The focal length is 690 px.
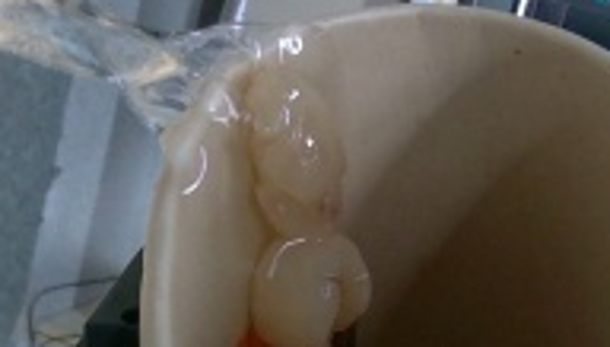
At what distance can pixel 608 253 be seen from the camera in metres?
0.094

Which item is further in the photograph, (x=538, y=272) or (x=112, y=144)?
(x=112, y=144)

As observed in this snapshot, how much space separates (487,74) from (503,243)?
3.5 cm

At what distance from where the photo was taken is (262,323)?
100mm

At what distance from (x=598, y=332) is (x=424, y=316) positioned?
0.156 ft

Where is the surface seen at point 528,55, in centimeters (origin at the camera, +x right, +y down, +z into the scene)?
(3.2, -1.6, 9.5)

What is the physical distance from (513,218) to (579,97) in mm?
29

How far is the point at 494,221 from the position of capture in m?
0.120

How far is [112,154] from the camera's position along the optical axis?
5.878 feet

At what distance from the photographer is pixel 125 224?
1936 mm

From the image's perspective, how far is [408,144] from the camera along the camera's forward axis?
0.114m

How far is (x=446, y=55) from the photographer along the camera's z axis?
3.97 inches

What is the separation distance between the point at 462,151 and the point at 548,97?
2.0 centimetres

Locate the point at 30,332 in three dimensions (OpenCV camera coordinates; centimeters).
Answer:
(-64.4, 37.7, 165.9)

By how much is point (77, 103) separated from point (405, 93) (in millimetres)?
1591

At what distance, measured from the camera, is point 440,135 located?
11.2 centimetres

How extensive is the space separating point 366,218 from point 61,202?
1631mm

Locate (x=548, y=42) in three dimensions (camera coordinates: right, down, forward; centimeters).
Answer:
(3.3, -1.8, 9.3)

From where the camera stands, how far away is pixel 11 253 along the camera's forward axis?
1.532 meters
